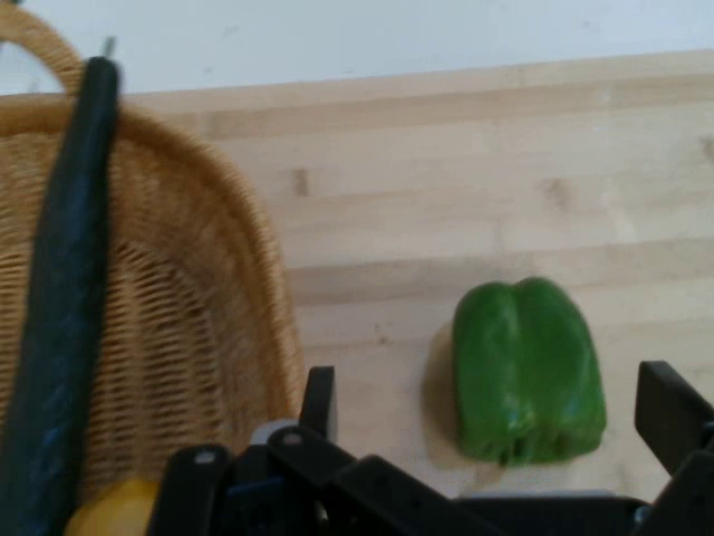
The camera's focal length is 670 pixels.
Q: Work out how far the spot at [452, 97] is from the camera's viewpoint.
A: About 45.2 cm.
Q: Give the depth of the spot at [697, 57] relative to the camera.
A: About 45.9 cm.
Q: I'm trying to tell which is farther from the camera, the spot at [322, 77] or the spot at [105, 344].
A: The spot at [322, 77].
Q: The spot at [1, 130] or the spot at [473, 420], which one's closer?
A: The spot at [473, 420].
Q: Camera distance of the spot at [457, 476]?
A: About 33.8 cm.
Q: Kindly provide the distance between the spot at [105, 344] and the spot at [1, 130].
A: About 12.5 cm.
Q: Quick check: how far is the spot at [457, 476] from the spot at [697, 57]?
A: About 32.7 cm.
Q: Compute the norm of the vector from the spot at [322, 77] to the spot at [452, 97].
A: About 9.1 cm.
